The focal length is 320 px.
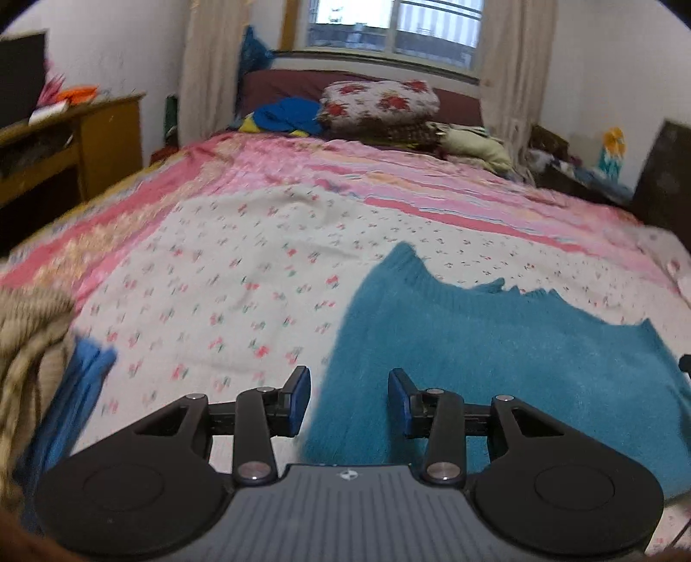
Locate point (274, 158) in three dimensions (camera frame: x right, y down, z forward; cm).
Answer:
(-20.0, -37.7, 76.7)

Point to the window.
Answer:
(393, 26)

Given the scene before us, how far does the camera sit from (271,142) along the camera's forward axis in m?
0.935

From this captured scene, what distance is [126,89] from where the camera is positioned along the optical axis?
1203mm

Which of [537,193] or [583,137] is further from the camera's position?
[583,137]

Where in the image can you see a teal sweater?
[496, 346]

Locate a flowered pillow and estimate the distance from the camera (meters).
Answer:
(380,103), 1.348 meters

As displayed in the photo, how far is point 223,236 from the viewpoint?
1.298ft

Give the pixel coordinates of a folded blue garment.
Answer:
(82, 381)

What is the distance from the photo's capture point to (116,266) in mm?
317

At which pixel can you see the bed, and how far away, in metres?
(258, 268), 0.336 metres

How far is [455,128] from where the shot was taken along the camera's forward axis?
1.461 metres

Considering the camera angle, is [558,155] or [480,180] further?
[558,155]

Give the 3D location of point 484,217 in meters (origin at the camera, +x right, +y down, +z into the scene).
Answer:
(0.273, -0.173, 0.600)

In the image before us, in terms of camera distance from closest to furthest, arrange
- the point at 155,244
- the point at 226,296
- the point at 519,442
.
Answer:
the point at 519,442
the point at 226,296
the point at 155,244

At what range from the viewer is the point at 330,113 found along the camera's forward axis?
1381 mm

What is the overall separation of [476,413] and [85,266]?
447 mm

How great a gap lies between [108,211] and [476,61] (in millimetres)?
2317

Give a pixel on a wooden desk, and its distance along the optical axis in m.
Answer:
(99, 138), 0.765 m

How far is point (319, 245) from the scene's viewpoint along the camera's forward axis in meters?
0.393

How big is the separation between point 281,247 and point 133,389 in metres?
0.229

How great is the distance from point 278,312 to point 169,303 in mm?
112

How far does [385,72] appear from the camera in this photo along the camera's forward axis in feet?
5.559
